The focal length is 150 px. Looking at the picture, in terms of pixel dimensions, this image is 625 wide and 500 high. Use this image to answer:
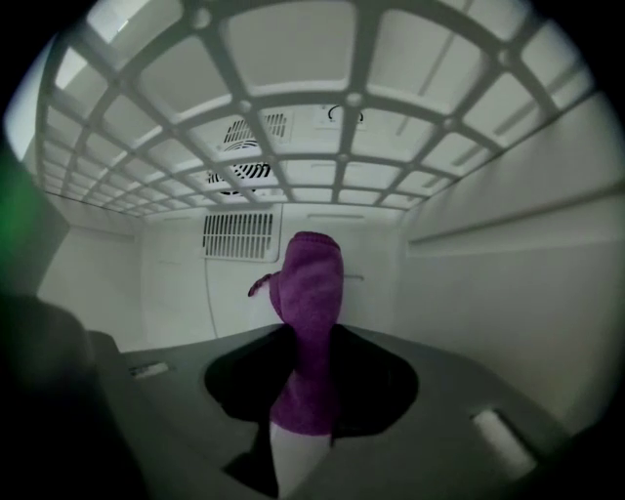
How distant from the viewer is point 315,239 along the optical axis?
109 millimetres

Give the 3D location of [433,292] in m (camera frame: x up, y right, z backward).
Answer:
(-0.031, 0.087, -0.089)

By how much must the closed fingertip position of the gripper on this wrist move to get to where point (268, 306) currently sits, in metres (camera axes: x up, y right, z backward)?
(-0.005, -0.040, -0.036)

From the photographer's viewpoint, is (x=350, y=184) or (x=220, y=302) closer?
(x=350, y=184)

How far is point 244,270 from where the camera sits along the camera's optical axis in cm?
14.7

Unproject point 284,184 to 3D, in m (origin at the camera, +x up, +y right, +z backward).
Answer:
(0.045, -0.020, -0.095)

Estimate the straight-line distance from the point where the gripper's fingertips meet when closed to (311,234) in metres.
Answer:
0.064

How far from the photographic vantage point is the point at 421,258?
0.342 feet

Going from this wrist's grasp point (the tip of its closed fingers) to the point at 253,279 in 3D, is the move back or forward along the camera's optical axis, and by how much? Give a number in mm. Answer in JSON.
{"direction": "forward", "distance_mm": 39}

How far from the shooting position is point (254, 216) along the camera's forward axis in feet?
0.496

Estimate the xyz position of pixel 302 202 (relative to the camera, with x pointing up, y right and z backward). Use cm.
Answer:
(4.2, -1.1, -12.8)

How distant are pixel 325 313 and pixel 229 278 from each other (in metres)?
0.111

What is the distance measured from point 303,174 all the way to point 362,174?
0.216 ft

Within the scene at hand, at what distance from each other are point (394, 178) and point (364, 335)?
0.096 metres

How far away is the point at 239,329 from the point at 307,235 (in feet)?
0.421

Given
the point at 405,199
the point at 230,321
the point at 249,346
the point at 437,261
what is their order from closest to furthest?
1. the point at 249,346
2. the point at 437,261
3. the point at 405,199
4. the point at 230,321

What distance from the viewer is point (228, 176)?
0.082 metres

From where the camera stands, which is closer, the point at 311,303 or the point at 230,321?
the point at 311,303

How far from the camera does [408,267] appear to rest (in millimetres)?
120

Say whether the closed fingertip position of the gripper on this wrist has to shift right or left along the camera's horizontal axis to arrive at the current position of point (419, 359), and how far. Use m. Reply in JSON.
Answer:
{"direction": "right", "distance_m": 0.049}

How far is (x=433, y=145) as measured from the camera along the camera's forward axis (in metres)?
0.047

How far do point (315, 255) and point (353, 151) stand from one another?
0.230 ft

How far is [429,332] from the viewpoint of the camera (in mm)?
86

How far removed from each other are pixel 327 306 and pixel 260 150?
0.104m

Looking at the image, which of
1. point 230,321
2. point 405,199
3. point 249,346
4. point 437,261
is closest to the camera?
point 249,346

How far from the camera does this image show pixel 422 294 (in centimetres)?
10.0
